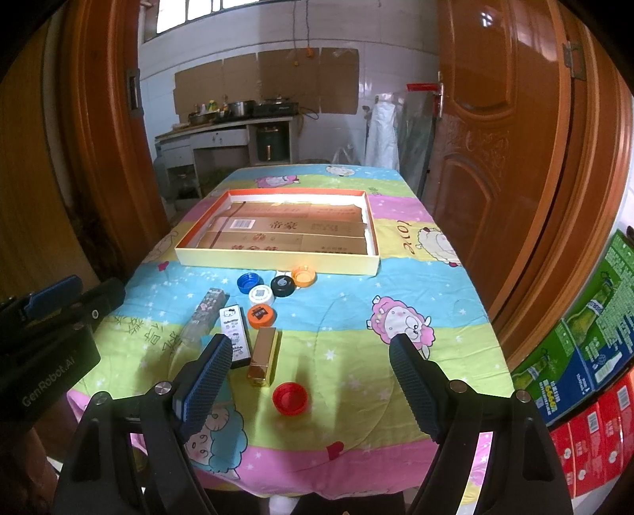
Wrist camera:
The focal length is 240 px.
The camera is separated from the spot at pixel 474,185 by 66.7 centimeters.
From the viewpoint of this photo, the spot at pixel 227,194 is 50.0 centimeters away.
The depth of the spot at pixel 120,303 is 12.4 centimeters.
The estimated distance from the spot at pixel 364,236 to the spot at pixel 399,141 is 150.7 centimeters.
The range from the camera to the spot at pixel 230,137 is 158.4 centimeters.
